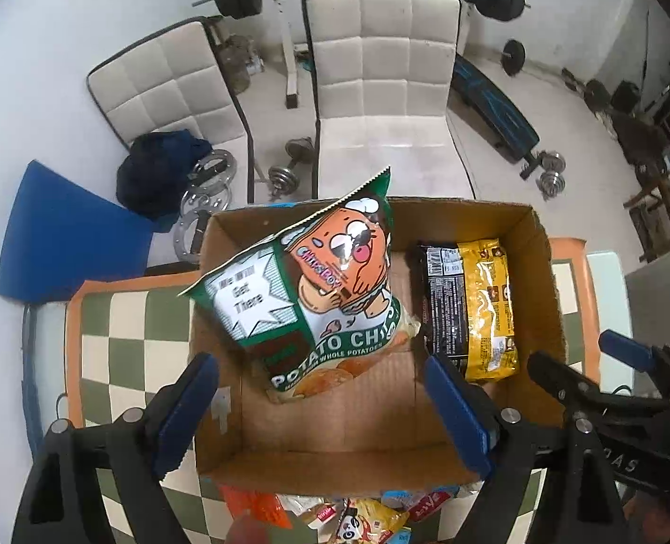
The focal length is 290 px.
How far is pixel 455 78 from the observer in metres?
1.16

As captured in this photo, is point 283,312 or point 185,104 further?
point 185,104

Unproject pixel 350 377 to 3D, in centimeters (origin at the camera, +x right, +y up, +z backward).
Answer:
(1.6, -10.1, -26.6)

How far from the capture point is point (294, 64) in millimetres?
1363

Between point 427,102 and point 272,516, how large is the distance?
993 millimetres

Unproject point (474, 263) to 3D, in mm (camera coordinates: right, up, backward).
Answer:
(153, 9, -294)

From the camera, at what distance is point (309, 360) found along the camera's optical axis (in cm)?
22.4

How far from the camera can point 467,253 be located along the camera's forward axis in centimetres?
30.3

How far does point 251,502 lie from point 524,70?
106.25 inches

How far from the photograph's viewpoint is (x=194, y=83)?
0.60m

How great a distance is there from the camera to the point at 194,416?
0.09 metres

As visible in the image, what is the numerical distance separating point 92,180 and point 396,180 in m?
0.85

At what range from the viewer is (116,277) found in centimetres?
57.8

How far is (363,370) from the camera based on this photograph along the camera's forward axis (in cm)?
26.3

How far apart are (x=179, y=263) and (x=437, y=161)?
2.482ft

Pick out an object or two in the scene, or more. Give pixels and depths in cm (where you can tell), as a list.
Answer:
- green potato chips bag [337, 303]: 20.5 cm
- blue mat [67, 241]
- cardboard box [548, 284]: 23.2 cm

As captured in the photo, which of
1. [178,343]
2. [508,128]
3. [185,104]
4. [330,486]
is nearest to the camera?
[330,486]

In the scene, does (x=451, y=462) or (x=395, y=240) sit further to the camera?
(x=395, y=240)
